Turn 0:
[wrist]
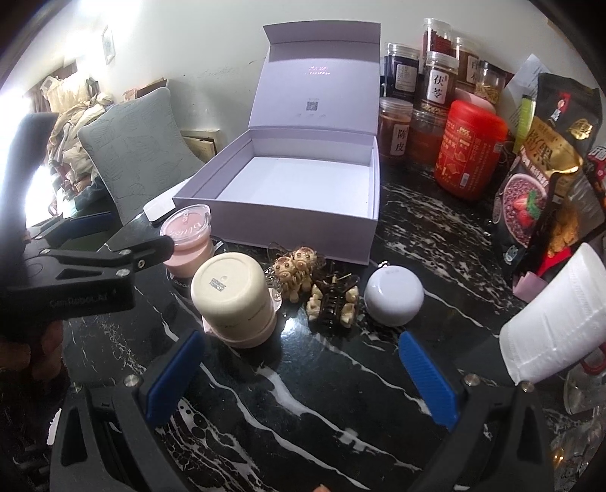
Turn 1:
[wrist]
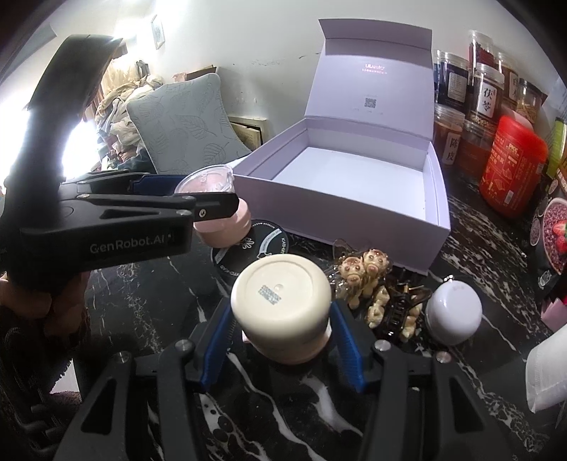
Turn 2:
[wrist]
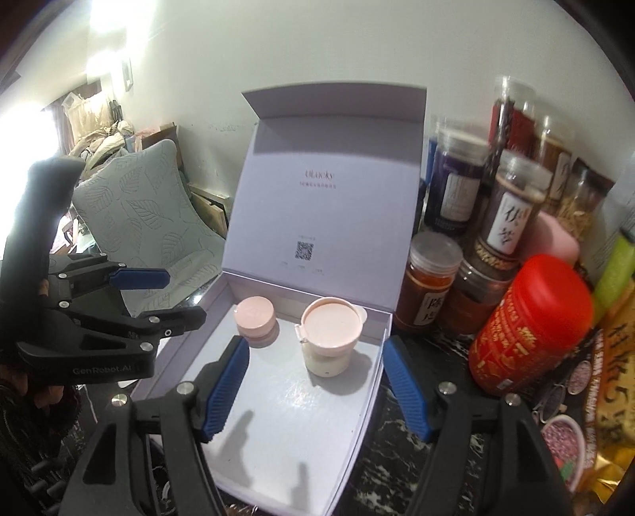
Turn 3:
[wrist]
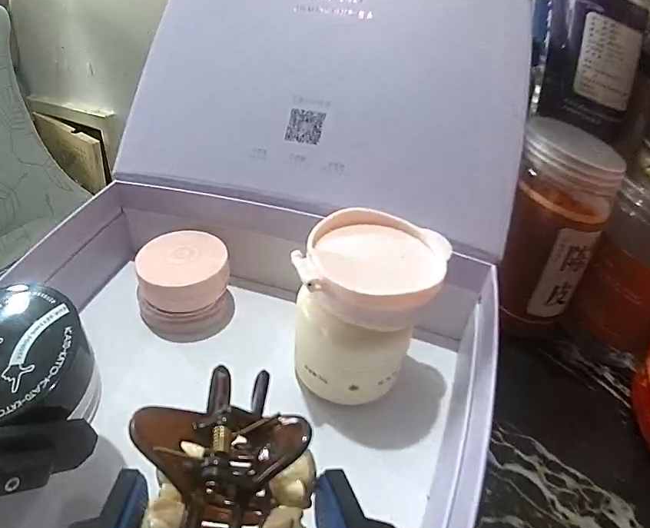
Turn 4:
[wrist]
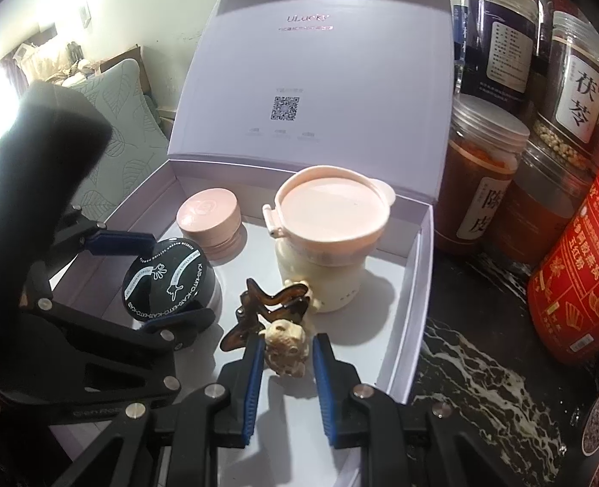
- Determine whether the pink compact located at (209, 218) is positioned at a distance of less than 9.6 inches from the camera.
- Yes
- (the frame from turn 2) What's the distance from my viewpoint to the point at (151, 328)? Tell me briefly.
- Maybe 4.6 inches.
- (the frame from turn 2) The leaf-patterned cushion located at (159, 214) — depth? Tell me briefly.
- Roughly 28.8 inches.
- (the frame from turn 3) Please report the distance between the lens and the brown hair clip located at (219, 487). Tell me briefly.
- Depth: 3.8 inches.
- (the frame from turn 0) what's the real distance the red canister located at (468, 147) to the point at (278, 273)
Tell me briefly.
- Straight line: 12.6 inches.
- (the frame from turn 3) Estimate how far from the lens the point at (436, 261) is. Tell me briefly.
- Depth: 7.7 inches.
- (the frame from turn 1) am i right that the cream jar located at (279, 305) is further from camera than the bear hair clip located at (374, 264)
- No
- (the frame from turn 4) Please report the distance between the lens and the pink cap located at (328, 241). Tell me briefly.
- About 4.4 inches from the camera.
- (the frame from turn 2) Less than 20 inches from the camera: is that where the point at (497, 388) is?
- Yes
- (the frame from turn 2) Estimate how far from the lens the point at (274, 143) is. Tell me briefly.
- About 11.2 inches.
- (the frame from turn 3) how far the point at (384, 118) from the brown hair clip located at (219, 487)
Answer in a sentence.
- It comes to 7.8 inches.
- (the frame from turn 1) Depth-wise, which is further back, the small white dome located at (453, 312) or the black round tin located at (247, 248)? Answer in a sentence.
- The black round tin lies farther out.
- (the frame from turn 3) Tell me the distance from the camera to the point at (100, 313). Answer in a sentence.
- It's about 9.9 inches away.
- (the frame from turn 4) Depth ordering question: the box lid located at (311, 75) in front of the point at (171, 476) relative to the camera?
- No
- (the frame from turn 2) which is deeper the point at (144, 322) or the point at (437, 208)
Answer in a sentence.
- The point at (437, 208), it's more distant.
